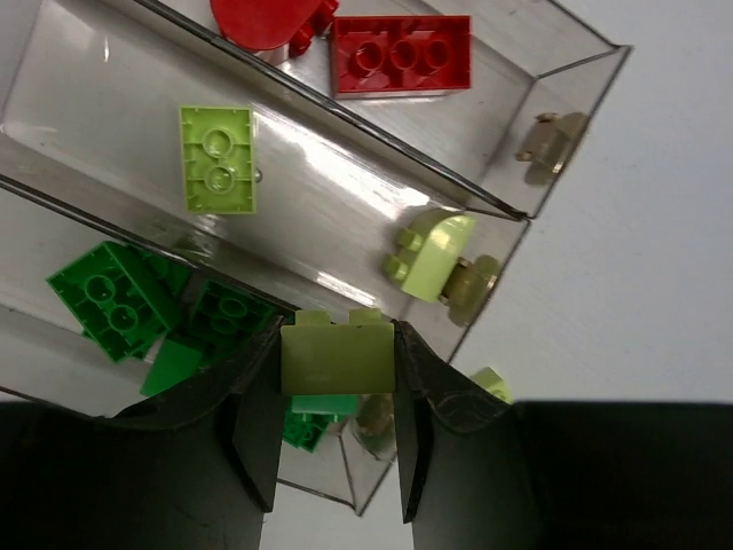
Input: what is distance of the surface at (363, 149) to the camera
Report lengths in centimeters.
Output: I'd estimate 23.5cm.
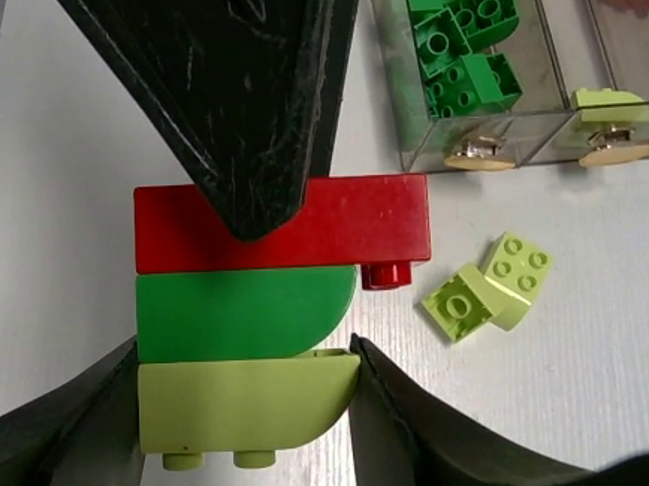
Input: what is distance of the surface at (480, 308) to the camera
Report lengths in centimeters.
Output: I'd estimate 32.6cm.
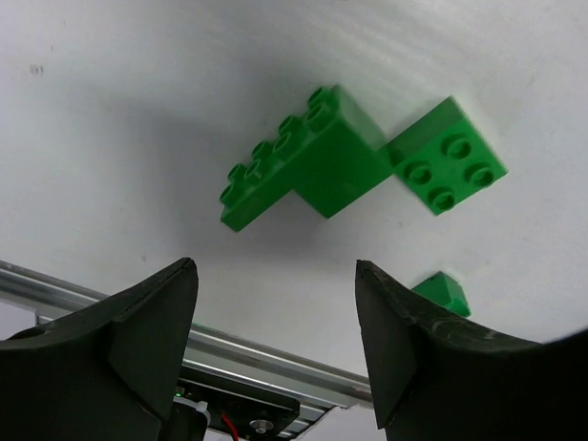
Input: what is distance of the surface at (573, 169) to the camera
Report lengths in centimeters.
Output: I'd estimate 16.0cm.
